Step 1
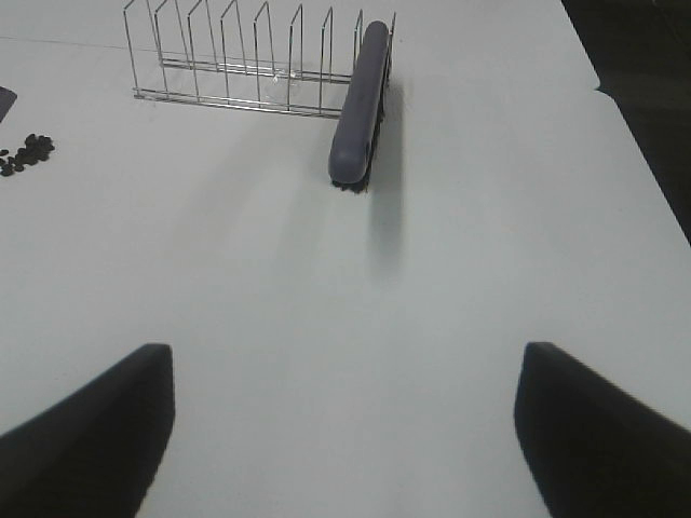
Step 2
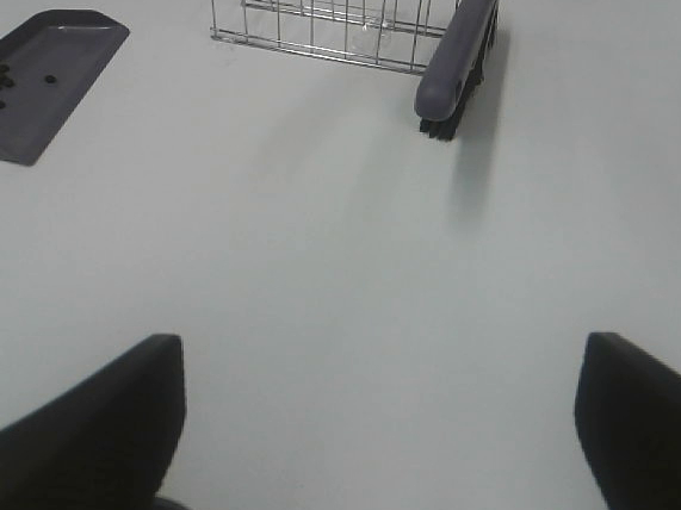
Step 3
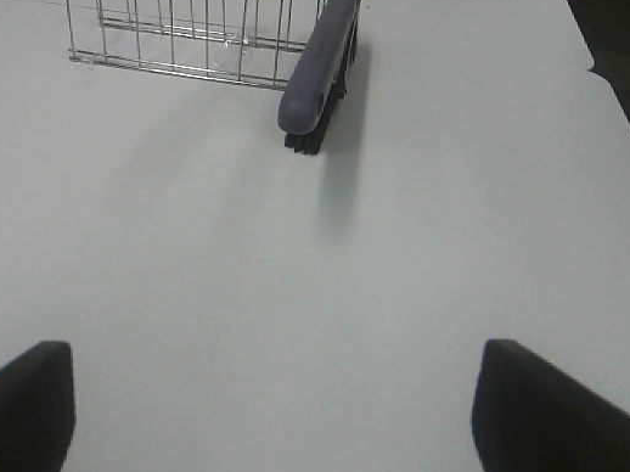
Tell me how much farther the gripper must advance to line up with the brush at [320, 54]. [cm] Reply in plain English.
Measured along the approach axis, the fingertips are short of the brush at [320, 54] by 40.5 centimetres.
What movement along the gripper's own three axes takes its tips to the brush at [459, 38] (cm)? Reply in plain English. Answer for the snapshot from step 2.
Expressed in the hand's own frame, the displacement to the brush at [459, 38] is 7.1 centimetres right, 3.7 centimetres up and 39.9 centimetres forward.
